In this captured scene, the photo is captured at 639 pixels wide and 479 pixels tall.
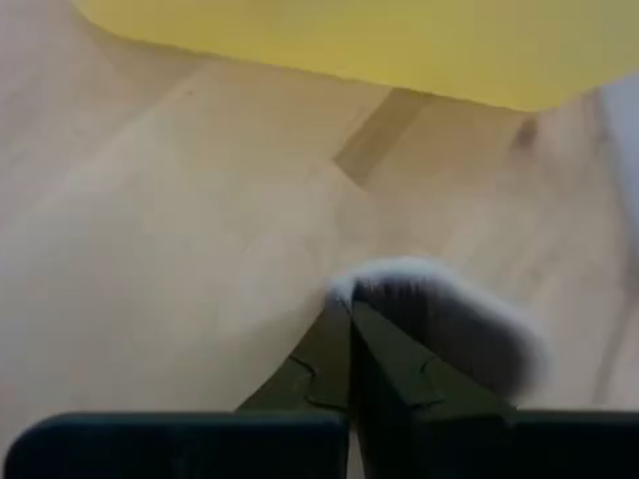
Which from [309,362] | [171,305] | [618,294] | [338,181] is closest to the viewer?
[309,362]

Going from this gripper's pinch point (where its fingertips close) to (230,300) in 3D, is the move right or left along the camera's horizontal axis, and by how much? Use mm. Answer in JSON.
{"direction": "left", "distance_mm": 29}

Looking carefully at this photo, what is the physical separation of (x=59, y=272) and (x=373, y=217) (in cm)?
8.2

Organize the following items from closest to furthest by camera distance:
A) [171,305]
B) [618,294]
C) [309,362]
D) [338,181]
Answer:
[309,362] < [171,305] < [338,181] < [618,294]

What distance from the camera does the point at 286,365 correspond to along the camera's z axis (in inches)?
2.83

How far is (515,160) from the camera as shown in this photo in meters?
0.156

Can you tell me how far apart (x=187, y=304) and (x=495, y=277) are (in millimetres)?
96

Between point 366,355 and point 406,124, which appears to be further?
point 406,124

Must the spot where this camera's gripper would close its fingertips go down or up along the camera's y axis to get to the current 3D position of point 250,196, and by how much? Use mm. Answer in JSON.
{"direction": "up", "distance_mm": 32}

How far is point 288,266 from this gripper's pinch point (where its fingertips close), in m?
0.020

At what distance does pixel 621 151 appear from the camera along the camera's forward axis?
0.181 metres

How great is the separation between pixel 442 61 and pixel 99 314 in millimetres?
114

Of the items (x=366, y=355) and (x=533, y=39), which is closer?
(x=366, y=355)

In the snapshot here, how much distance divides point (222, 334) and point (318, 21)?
0.080 meters

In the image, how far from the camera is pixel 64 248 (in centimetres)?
9.4

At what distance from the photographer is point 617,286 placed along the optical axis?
16.1 centimetres

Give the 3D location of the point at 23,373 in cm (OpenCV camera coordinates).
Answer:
(-6.1, 2.8, 8.6)

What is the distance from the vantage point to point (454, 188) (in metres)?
0.142

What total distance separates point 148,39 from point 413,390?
106 mm

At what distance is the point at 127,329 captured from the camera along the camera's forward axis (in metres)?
0.095

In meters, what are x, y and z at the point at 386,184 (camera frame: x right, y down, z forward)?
(0.020, -0.017, 0.132)

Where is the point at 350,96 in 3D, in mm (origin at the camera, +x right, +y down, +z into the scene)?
(10, -44, 134)

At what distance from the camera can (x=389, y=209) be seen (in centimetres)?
13.0

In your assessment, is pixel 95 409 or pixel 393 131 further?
pixel 393 131

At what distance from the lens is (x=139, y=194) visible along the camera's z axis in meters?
0.103

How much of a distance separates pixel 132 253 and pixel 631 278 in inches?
6.92

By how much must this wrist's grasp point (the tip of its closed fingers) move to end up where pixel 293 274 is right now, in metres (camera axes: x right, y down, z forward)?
(-0.014, -0.011, 0.004)
